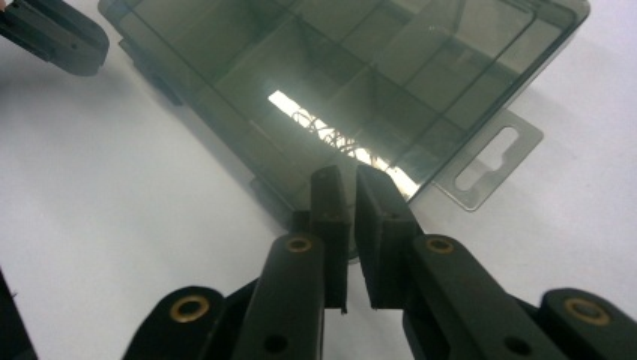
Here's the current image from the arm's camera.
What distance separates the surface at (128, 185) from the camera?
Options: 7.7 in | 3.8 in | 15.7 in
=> 7.7 in
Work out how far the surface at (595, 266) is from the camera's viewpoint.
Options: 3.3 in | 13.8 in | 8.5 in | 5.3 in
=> 5.3 in
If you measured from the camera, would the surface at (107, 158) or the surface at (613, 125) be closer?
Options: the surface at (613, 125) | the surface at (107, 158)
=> the surface at (613, 125)
